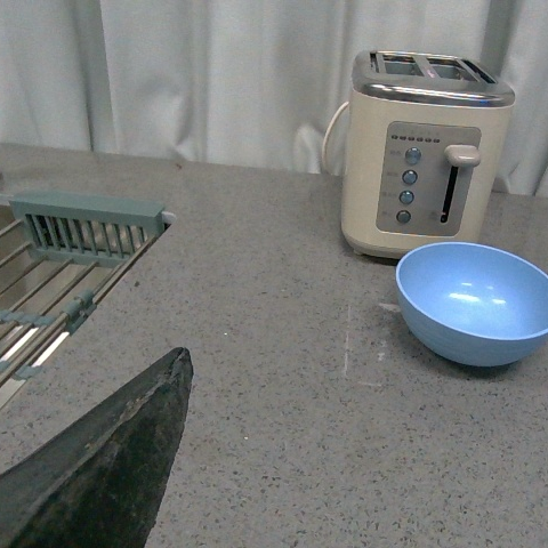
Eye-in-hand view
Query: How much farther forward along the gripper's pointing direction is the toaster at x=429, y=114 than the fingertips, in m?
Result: It's 0.343 m.
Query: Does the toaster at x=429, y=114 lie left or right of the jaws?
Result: Pretty sure it's right.
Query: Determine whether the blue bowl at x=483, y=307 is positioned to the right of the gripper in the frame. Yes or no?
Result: yes
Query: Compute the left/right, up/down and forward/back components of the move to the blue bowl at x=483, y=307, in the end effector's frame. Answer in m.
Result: It's 0.130 m right, 0.168 m down and 0.278 m forward in the gripper's frame.
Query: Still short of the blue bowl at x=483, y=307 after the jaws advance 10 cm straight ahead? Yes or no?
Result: yes
